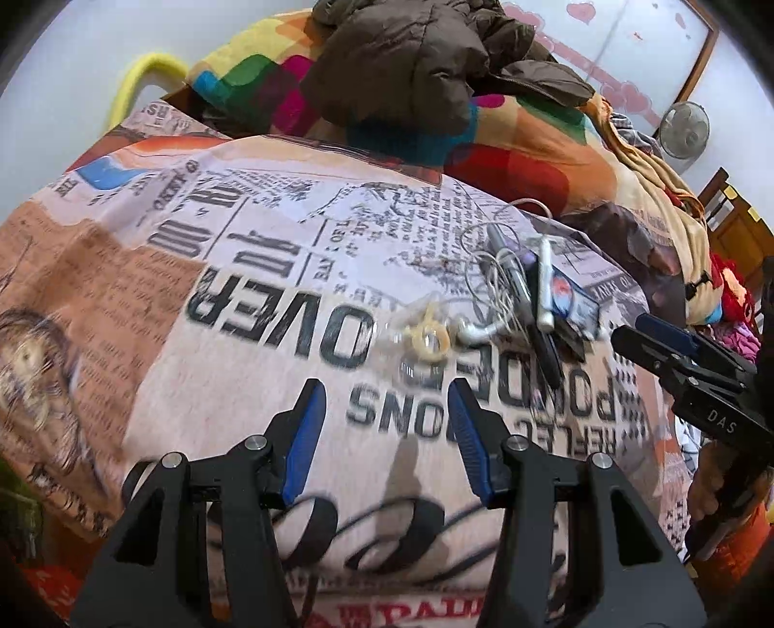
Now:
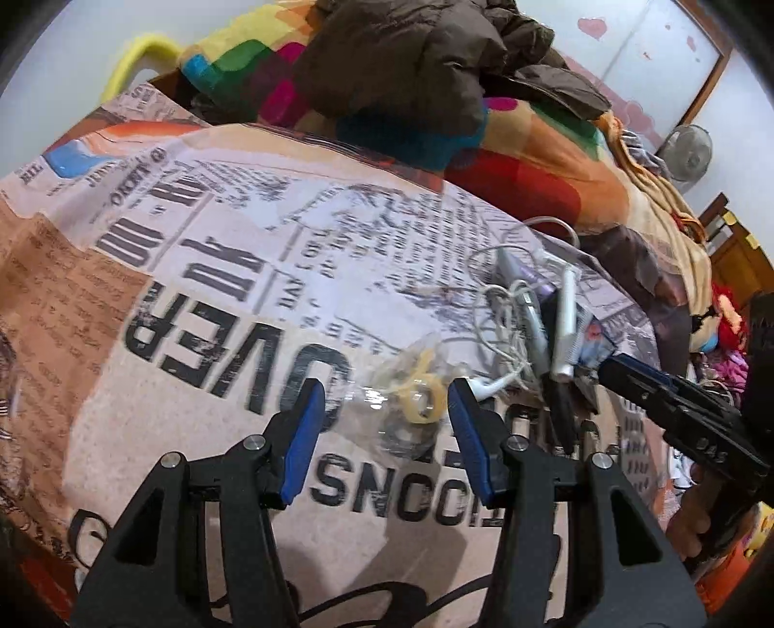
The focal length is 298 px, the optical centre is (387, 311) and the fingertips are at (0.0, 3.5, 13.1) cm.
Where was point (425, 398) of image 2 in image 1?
[433, 341]
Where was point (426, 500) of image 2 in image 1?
[439, 422]
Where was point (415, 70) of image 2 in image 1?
[409, 82]
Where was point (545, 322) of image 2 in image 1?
[530, 284]
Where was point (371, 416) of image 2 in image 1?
[392, 355]
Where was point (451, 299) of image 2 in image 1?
[450, 268]
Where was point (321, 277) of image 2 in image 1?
[347, 256]
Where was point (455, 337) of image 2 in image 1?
[455, 298]
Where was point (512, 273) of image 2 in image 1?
[499, 243]
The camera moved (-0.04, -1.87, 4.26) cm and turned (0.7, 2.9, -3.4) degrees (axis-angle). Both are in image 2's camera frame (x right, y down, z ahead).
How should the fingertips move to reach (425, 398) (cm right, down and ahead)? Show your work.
In image 1: (433, 341)
Lens distortion: small
Without the rotation = (433, 341) rotated by (-0.7, -2.9, 3.4) degrees = (416, 347)
Shift in y = 347 - 398 = -51 px
Pixels from centre = 347 - 311 = 36 px
Depth = (focal length * move down - pixels from centre * move ahead) / shift = (298 * (-1.87) - 36 * 4.26) / (-51) = (-557.26 - 153.36) / (-51) = -710.62 / (-51) = 13.9 cm
Right of the camera = (x - centre x) * depth / focal length = (425 - 387) * 13.9 / 298 = 1.8 cm
Down from the camera = (y - centre y) * depth / focal length = (398 - 311) * 13.9 / 298 = 4.1 cm
From the fingertips = (right, down, depth) - fingertips = (1.8, 4.1, 13.9) - (0.0, 3.5, 13.1) = (1.8, 0.6, 0.8) cm
Between the fingers? maybe
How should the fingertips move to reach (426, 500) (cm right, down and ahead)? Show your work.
In image 1: (439, 422)
Lens distortion: too large to triangulate
Depth by eye ~ 11.1 cm
Right of the camera ~ 1.7 cm
Down from the camera ~ 8.4 cm
From the fingertips = (right, down, depth) - fingertips = (1.7, 8.4, 11.1) - (0.0, 3.5, 13.1) = (1.7, 4.9, -2.0) cm
Between the fingers? no
